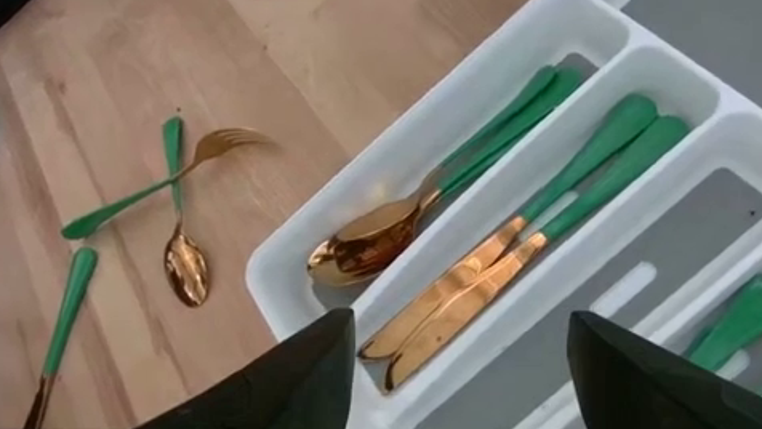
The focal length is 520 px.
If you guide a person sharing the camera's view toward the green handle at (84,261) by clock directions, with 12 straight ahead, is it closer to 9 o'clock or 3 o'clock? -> 9 o'clock
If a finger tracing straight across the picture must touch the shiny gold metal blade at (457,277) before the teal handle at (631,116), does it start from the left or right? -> Left
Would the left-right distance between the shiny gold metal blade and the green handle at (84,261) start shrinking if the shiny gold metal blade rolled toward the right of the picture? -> No
